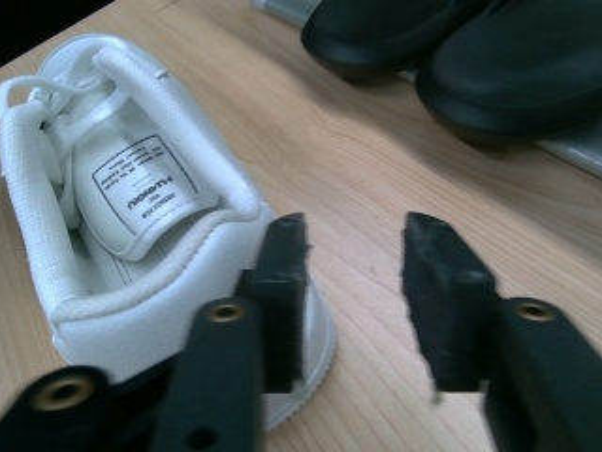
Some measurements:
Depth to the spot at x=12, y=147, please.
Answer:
From the lens, the spot at x=12, y=147 is about 15.6 cm away.
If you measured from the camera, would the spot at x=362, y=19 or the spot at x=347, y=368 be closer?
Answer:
The nearer to the camera, of the spot at x=362, y=19 and the spot at x=347, y=368, is the spot at x=347, y=368.
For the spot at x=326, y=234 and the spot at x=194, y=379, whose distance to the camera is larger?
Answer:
Ranking the spot at x=326, y=234 and the spot at x=194, y=379 by depth, the farther comes out as the spot at x=326, y=234.
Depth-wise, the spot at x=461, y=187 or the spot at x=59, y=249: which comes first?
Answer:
Comparing the spot at x=461, y=187 with the spot at x=59, y=249, the nearer to the camera is the spot at x=59, y=249.
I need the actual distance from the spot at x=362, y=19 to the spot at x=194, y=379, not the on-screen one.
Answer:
Straight-line distance, the spot at x=362, y=19 to the spot at x=194, y=379: 23.6 cm.
